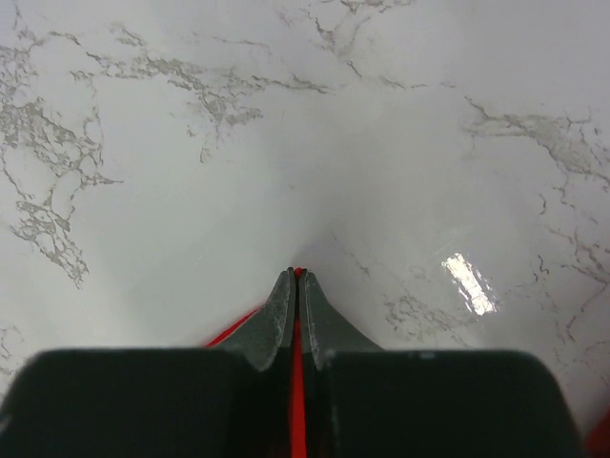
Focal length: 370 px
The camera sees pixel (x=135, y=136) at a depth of 165 millimetres.
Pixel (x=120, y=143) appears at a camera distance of 167 millimetres.
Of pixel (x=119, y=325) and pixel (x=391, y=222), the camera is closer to pixel (x=391, y=222).
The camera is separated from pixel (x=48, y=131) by 175 millimetres.
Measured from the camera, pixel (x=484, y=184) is 137 millimetres away.
